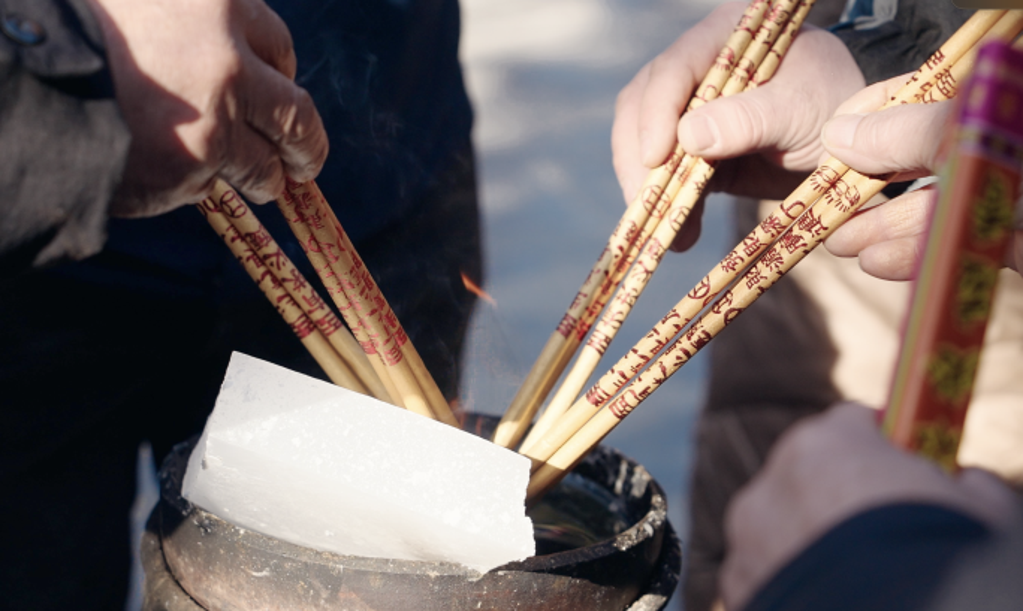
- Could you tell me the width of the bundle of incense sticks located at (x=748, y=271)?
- 2.9 centimetres
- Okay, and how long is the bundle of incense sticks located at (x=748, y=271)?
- 38.0 centimetres
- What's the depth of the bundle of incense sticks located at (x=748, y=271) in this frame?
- 47.9 centimetres
